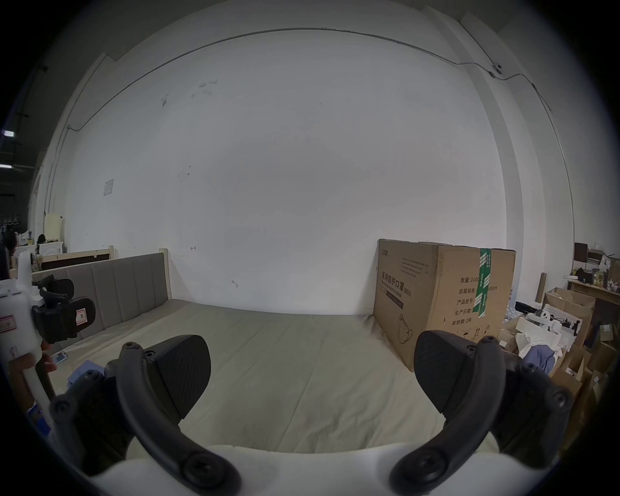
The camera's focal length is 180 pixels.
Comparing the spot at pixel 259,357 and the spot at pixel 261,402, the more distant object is the spot at pixel 259,357.
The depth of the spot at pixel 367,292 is 113.0 centimetres.
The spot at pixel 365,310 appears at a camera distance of 113.7 centimetres.
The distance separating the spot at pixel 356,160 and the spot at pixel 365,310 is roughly 98.1 centimetres.
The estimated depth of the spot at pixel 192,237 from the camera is 112.2 centimetres.
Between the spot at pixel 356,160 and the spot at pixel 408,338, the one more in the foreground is the spot at pixel 408,338.
